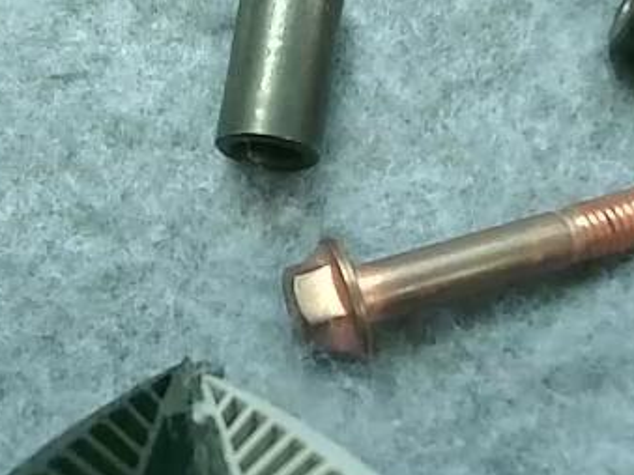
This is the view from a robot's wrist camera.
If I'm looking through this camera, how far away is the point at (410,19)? About 15.4 cm.
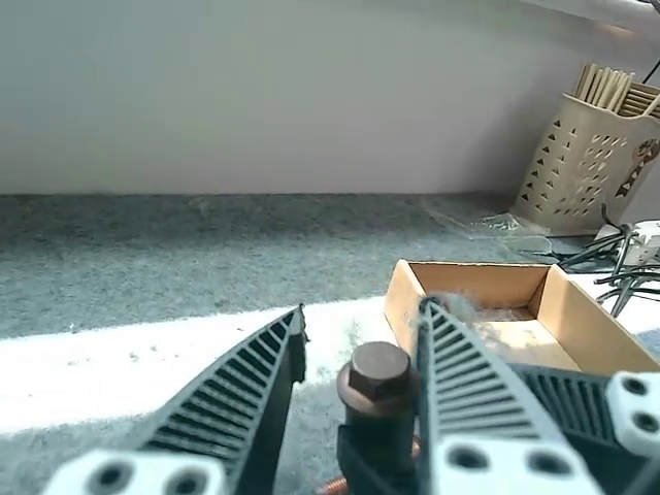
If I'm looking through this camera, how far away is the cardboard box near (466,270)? About 37.8 cm.
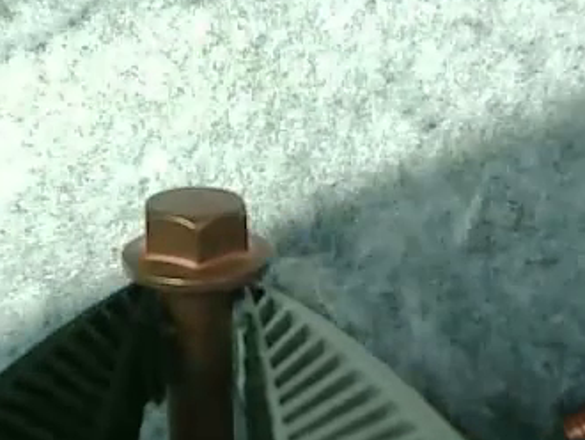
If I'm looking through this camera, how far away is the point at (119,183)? About 15.6 cm.
